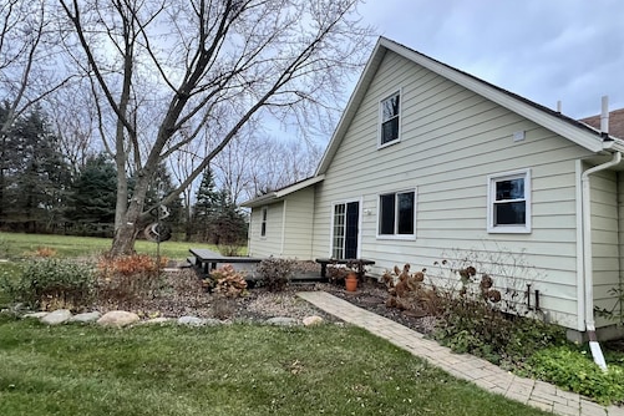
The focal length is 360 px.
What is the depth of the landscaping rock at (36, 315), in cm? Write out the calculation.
Edges: (22, 316), (46, 315)
Physical size ≈ 34.5 cm
Size in pixels = √((46 - 22)² + (316 - 315)²) = 24 px
Depth = focal length · physical size / size in pixels = 360 · 34.5 / 24 = 517.5 cm
